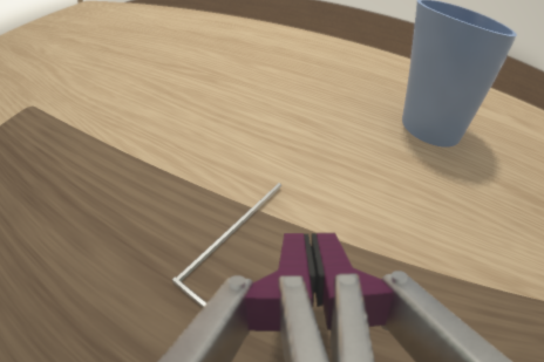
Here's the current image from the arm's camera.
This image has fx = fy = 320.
depth of the cup
Report lengths in m. Reply in plain English.
Answer:
The estimated depth of the cup from the camera is 0.189 m.
Across and up/down, how far is the cup from where the TCP is pointing, in m? Reply in plain English.
Answer:
In the plane normal to the approach direction, the tool must move to align with the cup by 0.102 m to the right and 0.072 m up.
Tell me how much farther the gripper must advance to line up with the hex key. Report lengths in m. Reply in plain English.
Answer:
To be level with the hex key, the gripper must still advance 0.029 m.
Lateral shift needed to align the end effector with the hex key, in m? Reply in plain English.
Answer:
Relative to the jaws, the side-to-side position of the hex key is 0.043 m to the left.
Identify whether pixel (270,168) is left or right of the gripper in the image. Reply in plain English.
Answer:
For alignment with pixel (270,168), the direction of travel is left.
I need the approach-axis distance from the fingertips to pixel (270,168). Report lengths in m. Reply in plain English.
Answer:
Along the gripper's pointing direction, pixel (270,168) lies ahead of the fingertips by 0.088 m.
How far are the fingers' ends from pixel (5,152), in m? Reply in plain English.
Answer:
The distance from the fingertips to pixel (5,152) is 0.251 m.
Could you work out the full three-part move from my fingertips to pixel (311,152), in m? Reply in plain English.
Answer:
The displacement from the fingertips to pixel (311,152) in the end-effector frame is 0.009 m to the right, 0.012 m up and 0.104 m forward.
